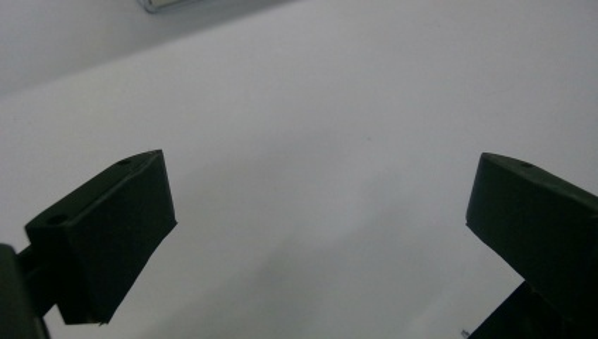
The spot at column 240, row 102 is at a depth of 19.4 centimetres.
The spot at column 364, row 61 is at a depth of 22.2 centimetres.
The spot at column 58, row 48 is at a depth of 22.0 centimetres.
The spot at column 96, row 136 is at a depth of 17.5 centimetres.
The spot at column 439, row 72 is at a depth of 21.6 centimetres.
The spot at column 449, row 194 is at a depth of 15.9 centimetres.
